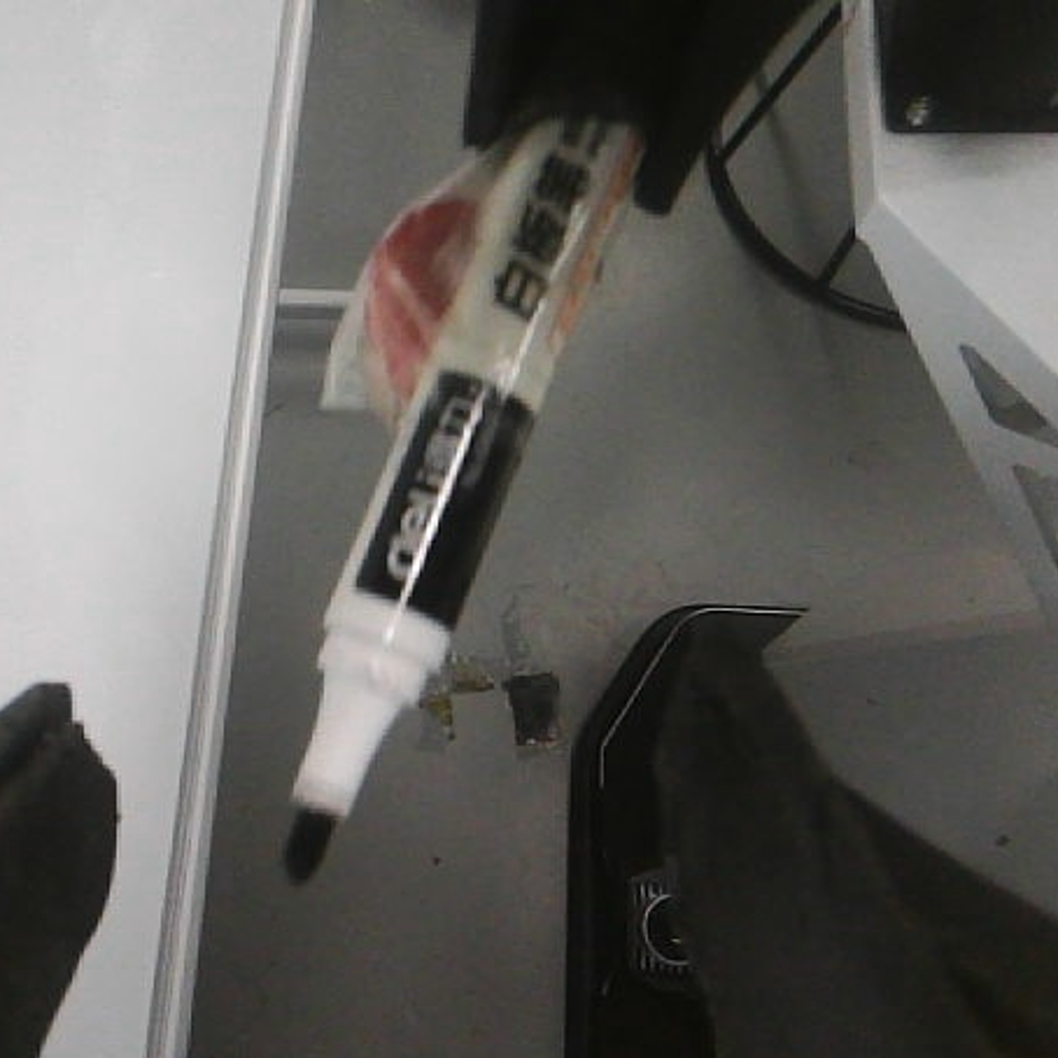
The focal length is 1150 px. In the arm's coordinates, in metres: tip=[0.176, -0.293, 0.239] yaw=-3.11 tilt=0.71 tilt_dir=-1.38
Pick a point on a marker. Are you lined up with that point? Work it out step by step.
Marker: pixel (441, 499)
Going straight down, the gripper lands at: (486, 915)
Gap right in the image ≈ 0.005 m, ignoring height (the point only appears left of the landing spot because of the viewpoint)
Gap up in the image ≈ 0.041 m
Image right, in the arm's axes = (cos(yaw), sin(yaw)) = (cos(-3.11), sin(-3.11)) = (-1.000, -0.032)
Image up, in the arm's axes = (-sin(yaw), cos(yaw)) = (0.032, -1.000)
Move = gap right * image right + gap up * image up = 0.005 * (-1.000, -0.032) + 0.041 * (0.032, -1.000) = (-0.004, -0.041) m
New position = tip + move = (0.176, -0.293) + (-0.004, -0.041) = (0.172, -0.334) m
Length of the move = sqrt((-0.004)^2 + (-0.041)^2) = 0.041 m
Lined up (within 0.02 m)? 0.041 >= 0.02, so no
